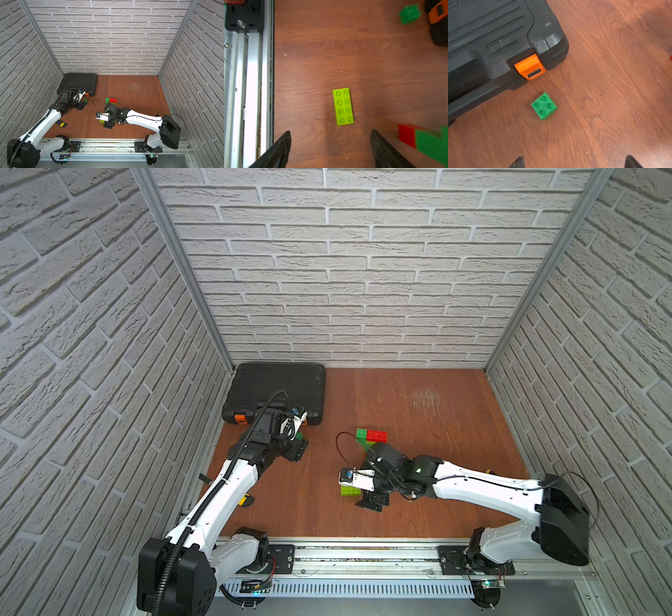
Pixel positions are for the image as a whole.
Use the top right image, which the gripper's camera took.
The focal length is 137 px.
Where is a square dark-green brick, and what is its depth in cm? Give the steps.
Location: (544, 106)
Endpoints: (537, 98), (550, 115)
Size in pixels = √((550 − 537)² + (115 − 98)²) = 21 px
Actual size ≈ 3.6 cm
Depth = focal length × actual size / size in pixels = 137 × 3.6 / 21 = 23.5 cm
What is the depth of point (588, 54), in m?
0.28
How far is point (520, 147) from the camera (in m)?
0.24
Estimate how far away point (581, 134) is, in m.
0.24
